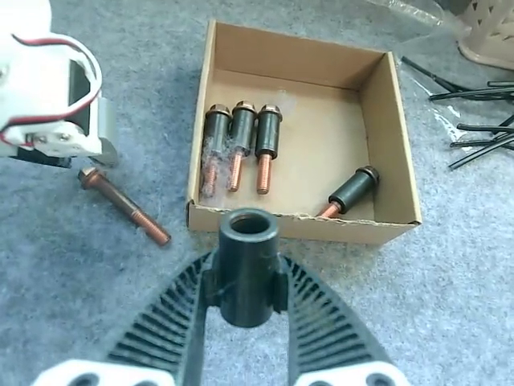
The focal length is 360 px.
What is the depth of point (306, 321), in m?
0.096
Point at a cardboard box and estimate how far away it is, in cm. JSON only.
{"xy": [343, 124], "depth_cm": 32.4}
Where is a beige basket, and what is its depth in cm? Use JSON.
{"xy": [490, 42], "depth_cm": 38.0}
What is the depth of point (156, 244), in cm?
24.6
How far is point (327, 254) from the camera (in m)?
0.271
